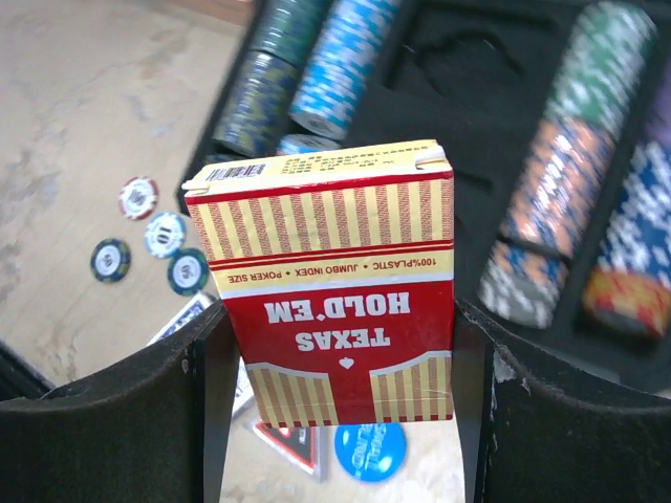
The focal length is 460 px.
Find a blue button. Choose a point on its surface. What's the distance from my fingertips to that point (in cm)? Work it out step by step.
Where the fingertips would meet: at (345, 305), depth ≈ 15.0 cm
Blue button: at (370, 444), depth ≈ 31.1 cm
Ahead = object depth − fingertip depth = 31.1 − 15.0 = 16.1 cm
Right of the fingertips ≈ 1.5 cm
Down from the fingertips ≈ 11.2 cm
Total distance = √(ahead² + right² + down²) = √(16.1² + 1.5² + 11.2²) = 19.7 cm
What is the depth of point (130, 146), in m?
0.420
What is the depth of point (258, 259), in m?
0.117
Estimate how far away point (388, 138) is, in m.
0.288
